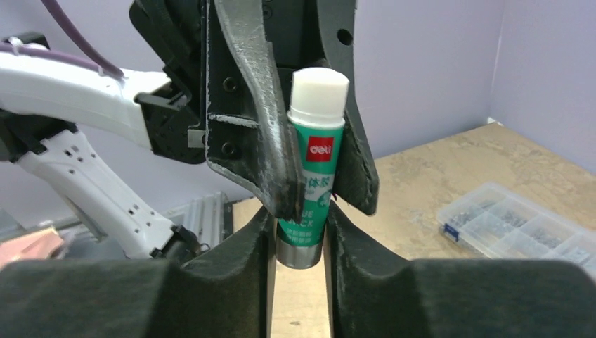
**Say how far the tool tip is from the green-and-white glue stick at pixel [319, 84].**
78 mm

